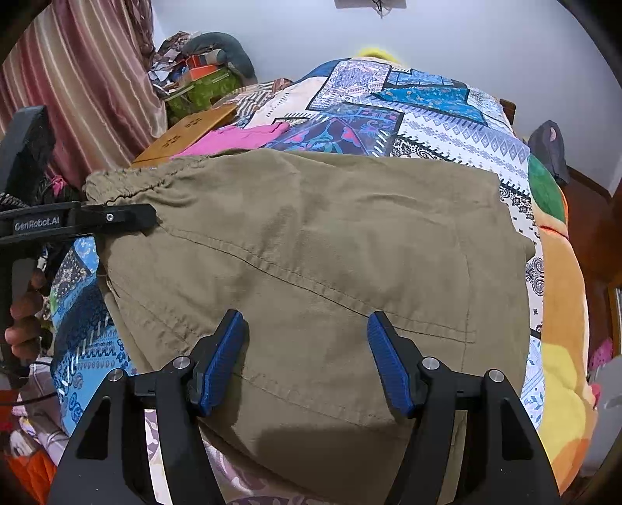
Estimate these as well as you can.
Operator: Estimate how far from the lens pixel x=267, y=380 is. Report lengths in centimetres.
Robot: About 9.7 cm from the camera.
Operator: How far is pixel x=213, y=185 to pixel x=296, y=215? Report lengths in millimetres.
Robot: About 86 mm apart.
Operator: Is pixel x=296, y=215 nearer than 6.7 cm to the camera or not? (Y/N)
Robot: N.
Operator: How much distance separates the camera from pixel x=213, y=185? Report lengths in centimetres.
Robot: 19.0 cm.
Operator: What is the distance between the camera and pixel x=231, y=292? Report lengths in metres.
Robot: It's about 0.130 m away.
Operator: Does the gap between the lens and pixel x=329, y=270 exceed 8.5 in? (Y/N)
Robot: N.
